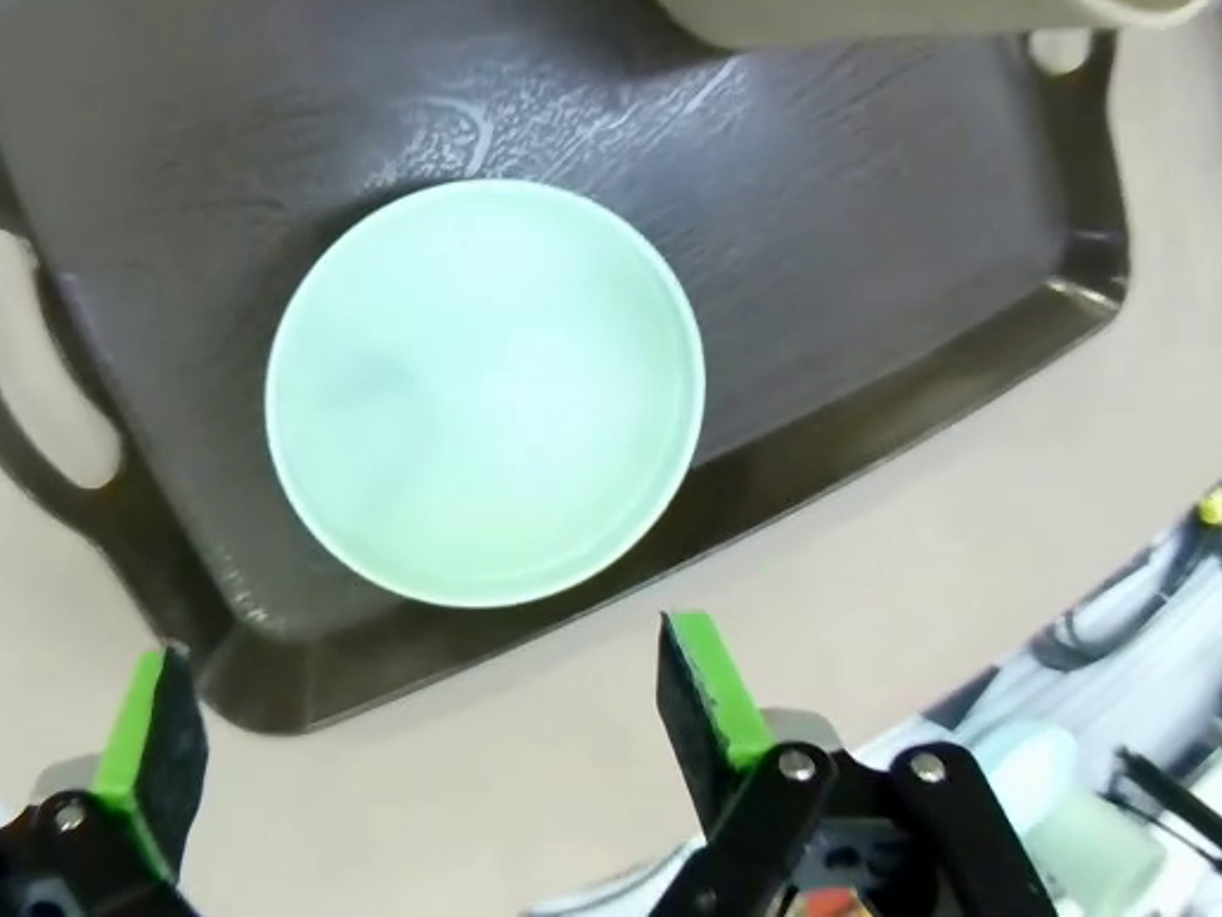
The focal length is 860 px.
From the image, the width of the mint bowl is estimated at 11.4 centimeters.
